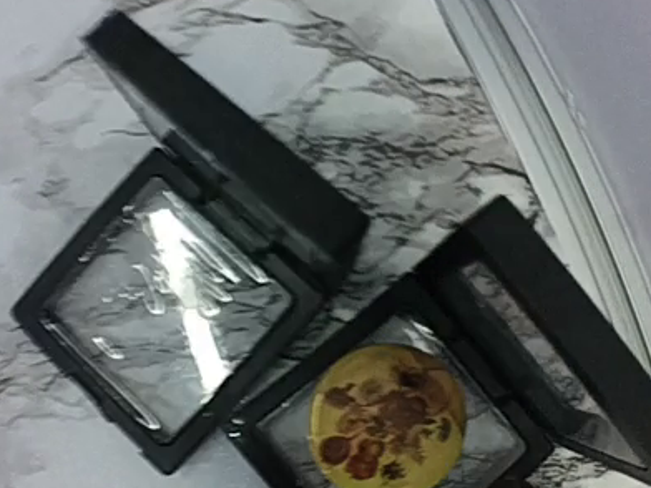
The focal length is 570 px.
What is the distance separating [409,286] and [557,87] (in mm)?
128

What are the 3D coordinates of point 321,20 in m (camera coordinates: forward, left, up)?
(0.187, 0.001, 0.076)

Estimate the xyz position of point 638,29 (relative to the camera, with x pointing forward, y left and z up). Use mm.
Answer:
(174, -112, 77)

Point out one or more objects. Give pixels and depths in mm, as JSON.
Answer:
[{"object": "yellow flowered brooch", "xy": [389, 424], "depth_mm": 147}]

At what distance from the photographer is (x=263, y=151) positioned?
0.101m

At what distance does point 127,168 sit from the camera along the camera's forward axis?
6.89 inches

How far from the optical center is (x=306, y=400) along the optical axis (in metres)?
0.157

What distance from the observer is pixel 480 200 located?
0.576ft

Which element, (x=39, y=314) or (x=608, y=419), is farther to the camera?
(x=39, y=314)

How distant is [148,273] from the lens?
16.8 cm

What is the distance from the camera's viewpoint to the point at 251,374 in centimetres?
15.7

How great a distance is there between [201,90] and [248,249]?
0.073 metres

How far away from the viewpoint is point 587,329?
95 millimetres

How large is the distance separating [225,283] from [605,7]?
0.558ft

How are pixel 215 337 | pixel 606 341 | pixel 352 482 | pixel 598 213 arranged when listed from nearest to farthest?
pixel 606 341
pixel 352 482
pixel 215 337
pixel 598 213

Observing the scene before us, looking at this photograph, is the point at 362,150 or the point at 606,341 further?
the point at 362,150

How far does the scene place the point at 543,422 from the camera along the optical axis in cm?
14.4
